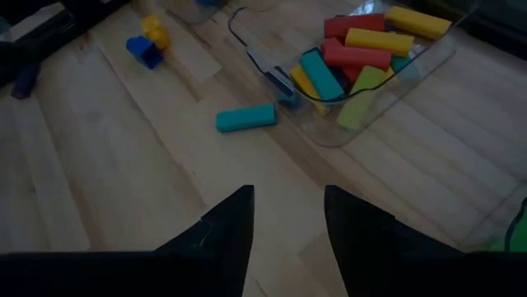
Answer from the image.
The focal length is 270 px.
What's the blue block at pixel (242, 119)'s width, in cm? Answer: Approximately 2.6 centimeters
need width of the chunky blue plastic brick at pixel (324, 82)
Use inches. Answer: Approximately 1.0 inches
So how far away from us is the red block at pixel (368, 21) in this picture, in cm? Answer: Approximately 34.1 centimeters
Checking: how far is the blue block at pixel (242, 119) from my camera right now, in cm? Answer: Approximately 33.5 centimeters
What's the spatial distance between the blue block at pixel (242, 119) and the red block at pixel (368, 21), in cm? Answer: Approximately 20.4 centimeters
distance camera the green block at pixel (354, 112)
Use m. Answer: Approximately 0.299 meters
